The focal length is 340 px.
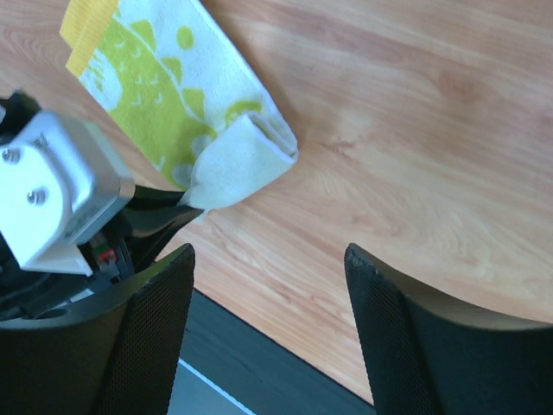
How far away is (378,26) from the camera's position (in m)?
0.186

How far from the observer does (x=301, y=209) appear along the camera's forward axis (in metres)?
0.254

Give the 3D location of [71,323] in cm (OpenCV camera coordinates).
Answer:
(-3.8, 2.2, 6.3)

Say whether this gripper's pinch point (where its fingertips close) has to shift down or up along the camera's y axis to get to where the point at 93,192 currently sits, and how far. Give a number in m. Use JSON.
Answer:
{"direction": "up", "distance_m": 0.025}

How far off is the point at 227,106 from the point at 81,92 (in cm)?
17.8

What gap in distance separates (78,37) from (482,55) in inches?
11.95

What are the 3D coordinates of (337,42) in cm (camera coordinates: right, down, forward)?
(3.9, -9.8, 19.9)

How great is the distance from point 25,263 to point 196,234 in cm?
19.8

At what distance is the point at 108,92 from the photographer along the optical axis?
0.953 ft

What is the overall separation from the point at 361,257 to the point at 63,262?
12.7 centimetres

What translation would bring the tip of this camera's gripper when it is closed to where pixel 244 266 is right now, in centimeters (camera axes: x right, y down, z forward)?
(-2.5, 3.5, 15.7)

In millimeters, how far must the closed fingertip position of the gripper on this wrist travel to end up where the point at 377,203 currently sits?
106

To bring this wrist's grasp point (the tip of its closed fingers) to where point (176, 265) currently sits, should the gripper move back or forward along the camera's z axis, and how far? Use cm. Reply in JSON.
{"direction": "back", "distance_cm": 2.8}

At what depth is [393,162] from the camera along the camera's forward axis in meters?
0.210

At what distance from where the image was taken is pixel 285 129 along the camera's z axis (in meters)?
0.227

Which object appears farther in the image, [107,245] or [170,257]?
[107,245]

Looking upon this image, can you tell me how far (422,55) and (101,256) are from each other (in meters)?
0.199

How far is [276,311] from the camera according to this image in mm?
308

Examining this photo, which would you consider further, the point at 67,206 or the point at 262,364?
the point at 262,364

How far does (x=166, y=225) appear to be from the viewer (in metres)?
0.225

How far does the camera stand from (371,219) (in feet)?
0.757

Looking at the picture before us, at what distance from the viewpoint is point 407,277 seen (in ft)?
0.338

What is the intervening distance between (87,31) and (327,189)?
237 millimetres

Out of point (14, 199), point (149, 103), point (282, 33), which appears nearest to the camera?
point (14, 199)

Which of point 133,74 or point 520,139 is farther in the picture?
point 133,74

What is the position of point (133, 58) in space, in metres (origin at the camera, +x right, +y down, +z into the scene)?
(-0.110, -0.117, 0.263)

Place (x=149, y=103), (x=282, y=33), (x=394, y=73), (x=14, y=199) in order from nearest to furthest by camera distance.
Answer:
1. (x=14, y=199)
2. (x=394, y=73)
3. (x=282, y=33)
4. (x=149, y=103)
